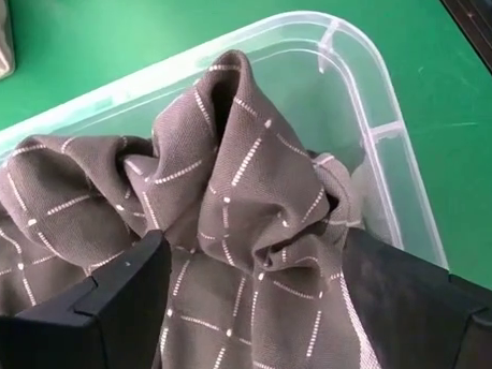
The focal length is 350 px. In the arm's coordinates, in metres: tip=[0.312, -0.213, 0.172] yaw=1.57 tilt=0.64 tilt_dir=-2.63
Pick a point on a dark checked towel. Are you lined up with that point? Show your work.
Dark checked towel: pixel (231, 195)
Spot straight below the gripper: (281, 251)
Error right in the picture ≈ -0.012 m
Error up in the picture ≈ 0.020 m
Picture right, in the arm's axes = (cos(yaw), sin(yaw)) = (cos(1.57), sin(1.57)) = (0.001, 1.000)
Picture up, in the arm's axes = (-sin(yaw), cos(yaw)) = (-1.000, 0.001)
Move = error right × picture right + error up × picture up = -0.012 × (0.001, 1.000) + 0.020 × (-1.000, 0.001) = (-0.020, -0.012) m
Target = tip + move = (0.312, -0.213) + (-0.020, -0.012) = (0.292, -0.225) m
Distance to move = √((-0.020)² + (-0.012)²) = 0.023 m
Lined up (within 0.02 m)? 0.023 ≥ 0.02, so no
